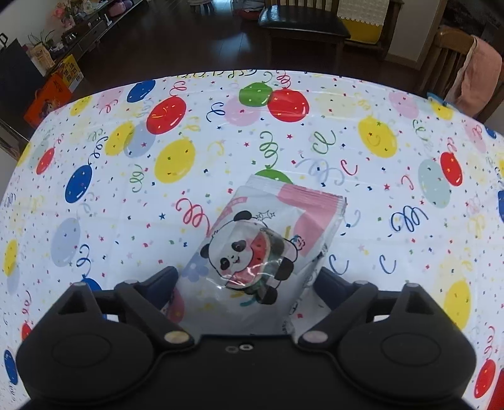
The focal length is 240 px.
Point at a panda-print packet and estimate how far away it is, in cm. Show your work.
Location: (254, 264)
Edges: (207, 236), (306, 284)
Size in pixels = sqrt((306 - 207)^2 + (284 - 236)^2) = 110 px
Physical size: about 6.4 cm
Depth = focal length * physical size / size in pixels = 240 * 6.4 / 110 = 14.0 cm
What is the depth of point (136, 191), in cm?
18.6
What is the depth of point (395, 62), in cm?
118.2
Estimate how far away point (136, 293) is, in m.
0.083
